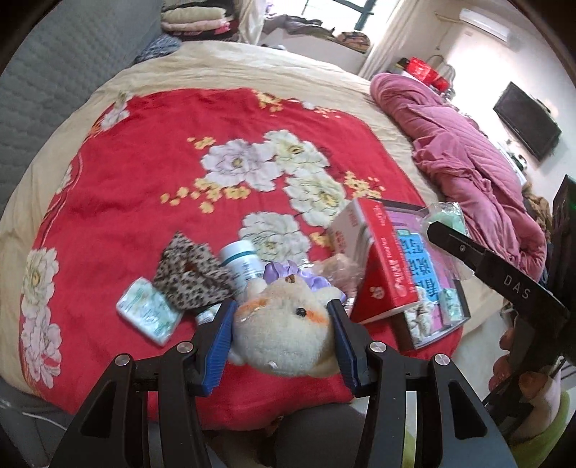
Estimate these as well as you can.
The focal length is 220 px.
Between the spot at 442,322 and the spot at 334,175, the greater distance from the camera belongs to the spot at 334,175.
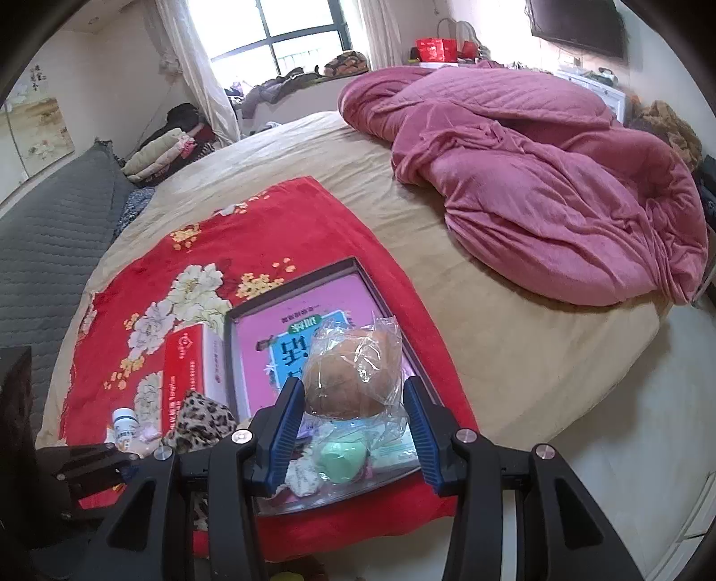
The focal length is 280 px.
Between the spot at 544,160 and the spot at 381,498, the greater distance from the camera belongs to the spot at 544,160.
